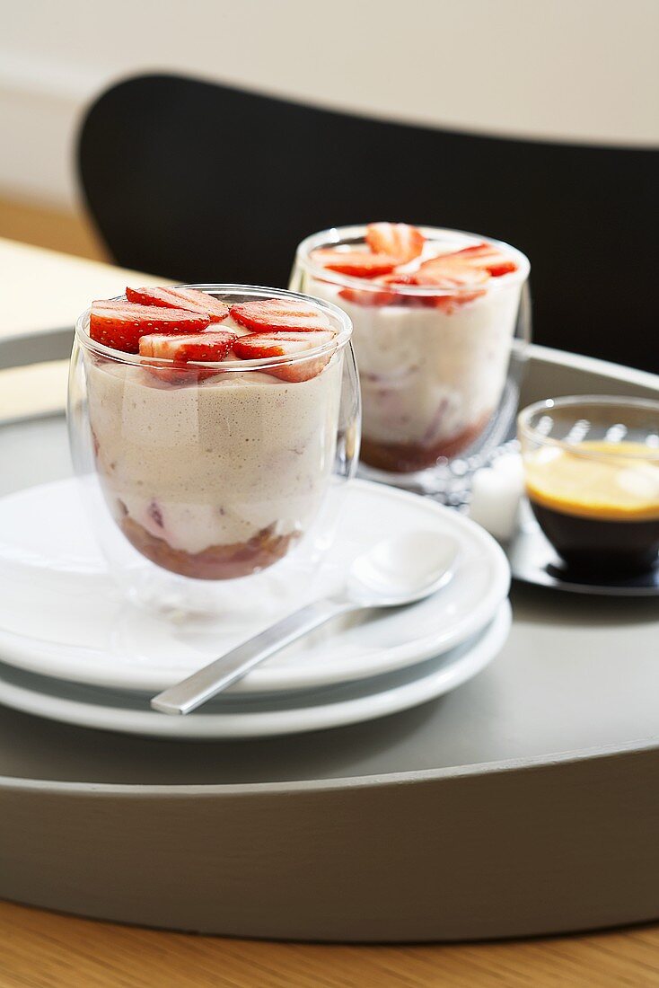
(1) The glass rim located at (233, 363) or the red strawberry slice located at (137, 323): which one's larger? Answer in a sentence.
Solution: Setting the glass rim located at (233, 363) against the red strawberry slice located at (137, 323), the bigger one is the glass rim.
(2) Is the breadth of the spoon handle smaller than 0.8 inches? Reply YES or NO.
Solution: YES.
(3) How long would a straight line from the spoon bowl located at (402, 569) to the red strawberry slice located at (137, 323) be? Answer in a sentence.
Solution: Between the spoon bowl located at (402, 569) and the red strawberry slice located at (137, 323), the distance is 5.0 inches.
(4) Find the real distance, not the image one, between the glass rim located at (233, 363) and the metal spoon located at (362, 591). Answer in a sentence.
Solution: The distance of the glass rim located at (233, 363) from the metal spoon located at (362, 591) is about 3.7 inches.
